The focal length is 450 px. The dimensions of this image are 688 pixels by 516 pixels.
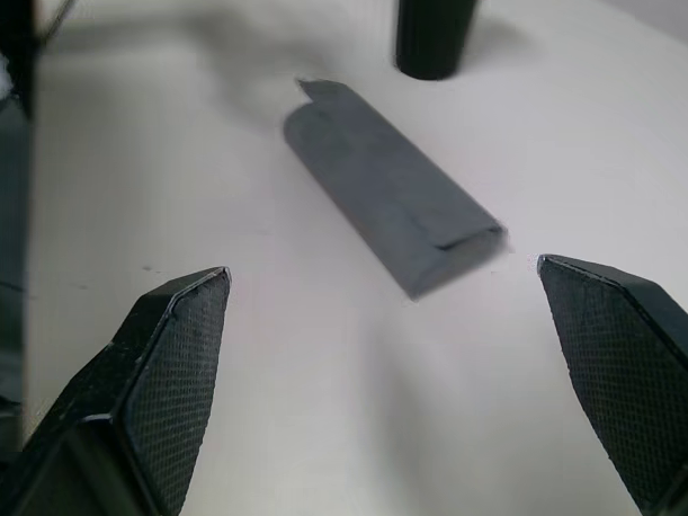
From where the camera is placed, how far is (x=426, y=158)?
0.844ft

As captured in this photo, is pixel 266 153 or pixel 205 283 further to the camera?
pixel 266 153

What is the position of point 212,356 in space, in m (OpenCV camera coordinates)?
(-0.025, 0.019, 0.086)

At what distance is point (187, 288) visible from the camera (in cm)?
7.9

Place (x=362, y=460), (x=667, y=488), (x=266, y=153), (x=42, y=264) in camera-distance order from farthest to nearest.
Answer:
(x=266, y=153) → (x=42, y=264) → (x=362, y=460) → (x=667, y=488)

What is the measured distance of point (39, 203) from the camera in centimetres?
26.5

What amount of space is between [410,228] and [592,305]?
0.461 ft

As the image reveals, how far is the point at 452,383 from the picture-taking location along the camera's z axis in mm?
194

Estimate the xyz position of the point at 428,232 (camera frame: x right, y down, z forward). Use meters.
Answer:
(0.041, -0.012, 0.213)

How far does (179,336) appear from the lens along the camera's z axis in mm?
72

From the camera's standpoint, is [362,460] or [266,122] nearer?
[362,460]

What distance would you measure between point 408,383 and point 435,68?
0.865 feet

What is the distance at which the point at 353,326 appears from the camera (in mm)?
216

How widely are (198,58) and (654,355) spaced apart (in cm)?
39.7

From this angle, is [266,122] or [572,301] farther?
[266,122]

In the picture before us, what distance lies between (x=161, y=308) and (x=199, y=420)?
2.2 cm

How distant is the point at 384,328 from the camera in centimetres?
21.6

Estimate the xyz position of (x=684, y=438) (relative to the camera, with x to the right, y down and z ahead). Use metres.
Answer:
(0.046, 0.024, 0.060)

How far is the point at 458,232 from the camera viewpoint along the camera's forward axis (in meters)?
0.213

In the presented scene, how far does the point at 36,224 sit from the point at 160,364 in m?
0.245

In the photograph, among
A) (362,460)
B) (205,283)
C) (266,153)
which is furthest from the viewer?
(266,153)

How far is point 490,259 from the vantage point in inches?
9.70

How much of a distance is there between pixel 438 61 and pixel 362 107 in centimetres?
11.1
